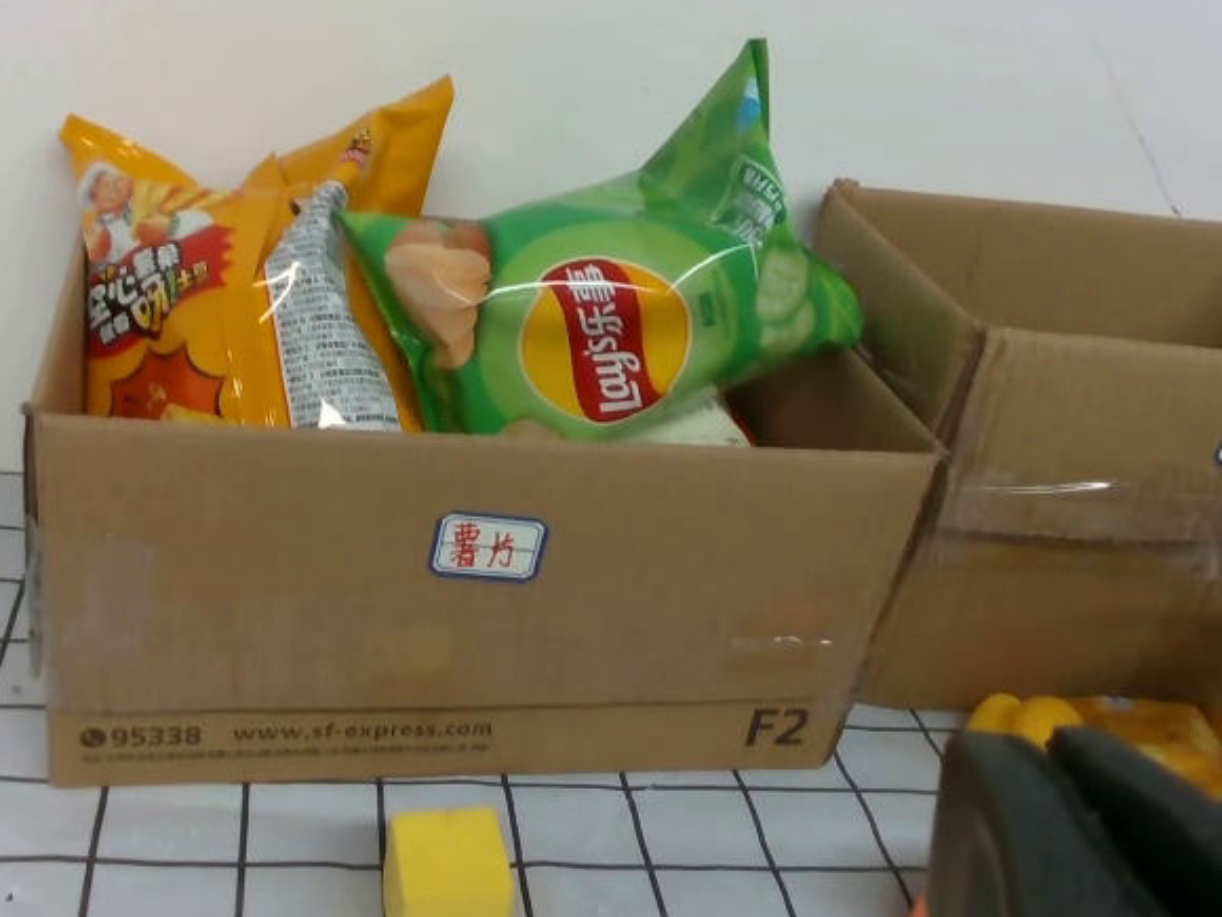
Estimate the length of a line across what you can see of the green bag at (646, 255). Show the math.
Real span ~ 15.1 cm
Edge pixels: (406, 354), (784, 199)
Span in the image = sqrt((784 - 406)**2 + (354 - 199)**2) = 409 px
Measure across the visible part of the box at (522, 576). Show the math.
Real span ~ 29.6 cm
Edge pixels: (27, 514), (872, 621)
Span in the image = sqrt((872 - 27)**2 + (621 - 514)**2) = 852 px
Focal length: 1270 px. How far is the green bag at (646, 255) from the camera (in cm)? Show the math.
Depth = focal length * real span / span in the image = 1270 * 15.1 / 409 = 46.9 cm
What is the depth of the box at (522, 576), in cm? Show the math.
Depth = focal length * real span / span in the image = 1270 * 29.6 / 852 = 44.1 cm
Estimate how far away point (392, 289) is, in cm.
45.2
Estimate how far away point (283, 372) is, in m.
0.437
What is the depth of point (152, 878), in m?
0.418
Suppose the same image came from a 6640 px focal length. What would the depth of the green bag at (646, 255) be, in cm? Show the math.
Depth = focal length * real span / span in the image = 6640 * 15.1 / 409 = 245.1 cm
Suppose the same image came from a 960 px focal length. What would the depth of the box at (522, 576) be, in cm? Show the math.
Depth = focal length * real span / span in the image = 960 * 29.6 / 852 = 33.4 cm
